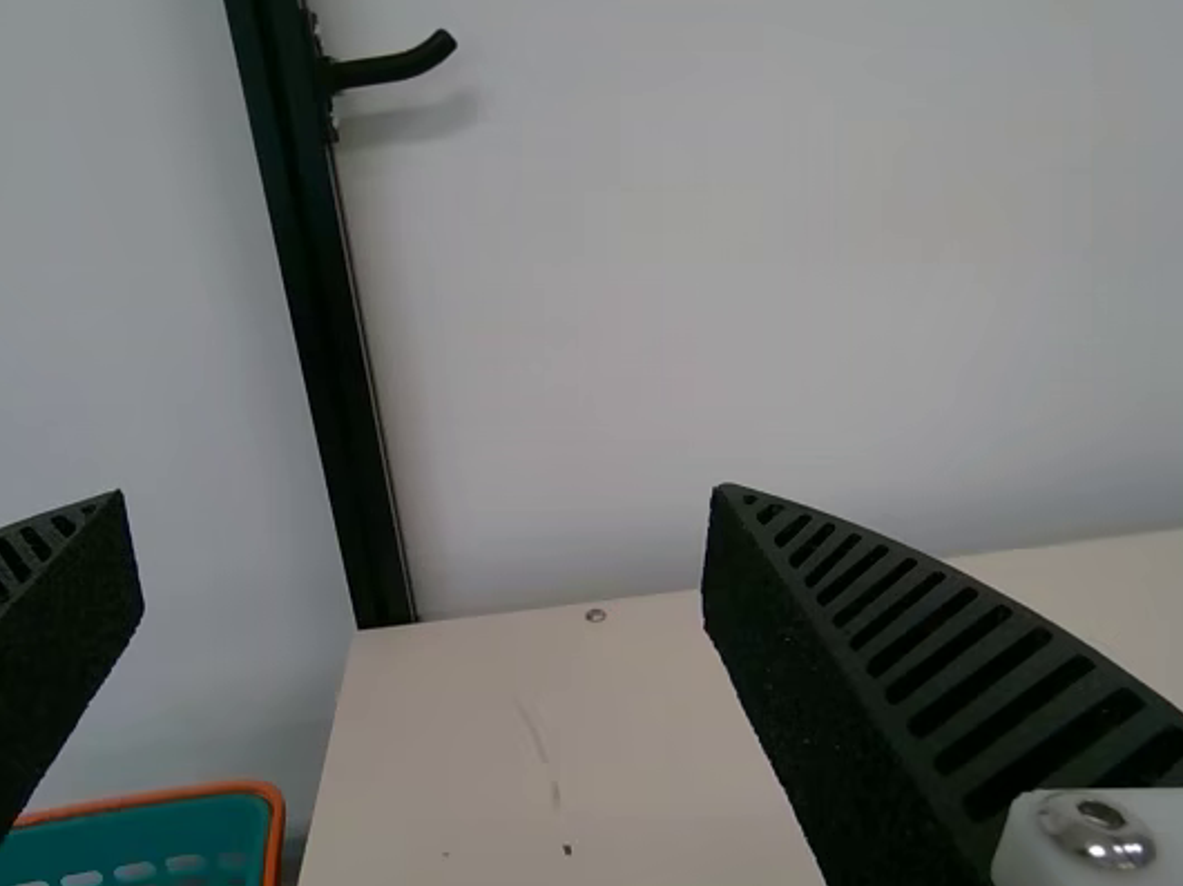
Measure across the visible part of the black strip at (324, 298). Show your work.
Real size: about 4.1 cm
Opposite edges: (288, 306), (353, 292)
Apparent size = sqrt((353 - 288)^2 + (306 - 292)^2) = 66 px
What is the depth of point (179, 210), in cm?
55.1
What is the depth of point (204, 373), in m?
0.59
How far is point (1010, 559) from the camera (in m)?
0.59
